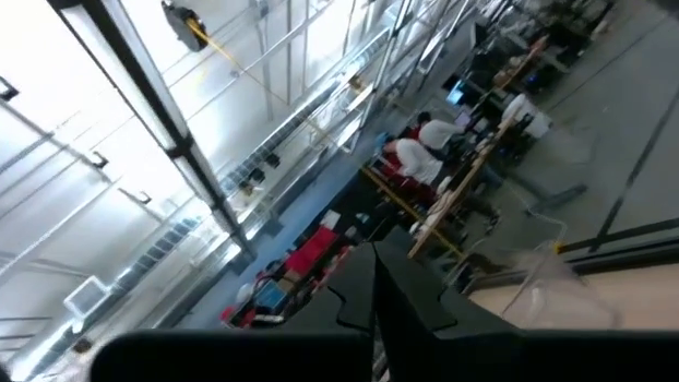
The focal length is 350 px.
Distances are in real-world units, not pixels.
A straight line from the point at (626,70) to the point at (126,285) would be 578.8 centimeters long.
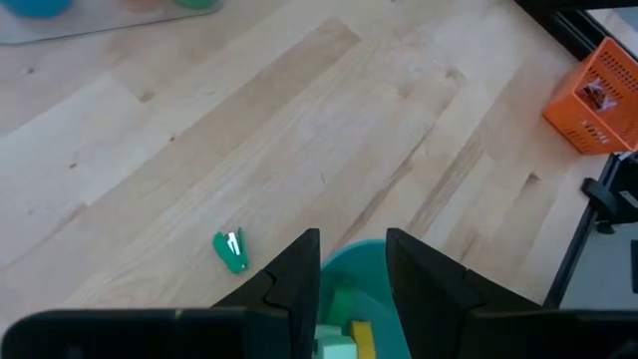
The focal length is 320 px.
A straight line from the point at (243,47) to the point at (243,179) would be 15.6 centimeters long.
